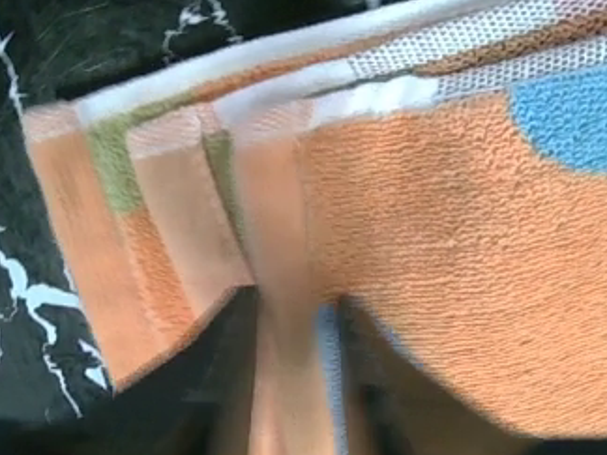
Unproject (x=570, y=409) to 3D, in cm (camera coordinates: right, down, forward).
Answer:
(6.1, 4.2, 16.8)

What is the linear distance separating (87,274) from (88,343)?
0.020 m

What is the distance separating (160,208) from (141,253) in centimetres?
1.3

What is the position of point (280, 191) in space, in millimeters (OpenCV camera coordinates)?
(-5, -7, 145)

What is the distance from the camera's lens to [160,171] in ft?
0.484

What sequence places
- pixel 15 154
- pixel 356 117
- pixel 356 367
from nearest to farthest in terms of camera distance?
pixel 356 367
pixel 356 117
pixel 15 154

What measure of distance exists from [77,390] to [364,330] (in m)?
0.092

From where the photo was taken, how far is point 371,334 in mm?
121

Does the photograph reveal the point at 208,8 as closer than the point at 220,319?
No

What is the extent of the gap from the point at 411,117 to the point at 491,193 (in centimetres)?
2.3

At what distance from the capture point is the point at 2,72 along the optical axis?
155 millimetres

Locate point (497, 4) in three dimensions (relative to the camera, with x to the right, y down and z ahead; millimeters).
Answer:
(38, -44, 142)

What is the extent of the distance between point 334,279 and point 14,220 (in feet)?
0.246

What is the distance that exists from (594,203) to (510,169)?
0.020 m

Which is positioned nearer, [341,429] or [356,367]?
[356,367]

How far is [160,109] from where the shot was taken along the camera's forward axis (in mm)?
149

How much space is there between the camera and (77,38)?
0.152 metres

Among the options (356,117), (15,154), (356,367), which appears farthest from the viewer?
(15,154)

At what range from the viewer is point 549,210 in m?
0.148

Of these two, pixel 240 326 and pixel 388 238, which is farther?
pixel 388 238

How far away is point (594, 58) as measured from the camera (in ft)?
0.456

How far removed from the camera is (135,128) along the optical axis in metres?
0.149

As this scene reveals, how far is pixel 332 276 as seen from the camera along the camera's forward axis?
0.498 ft
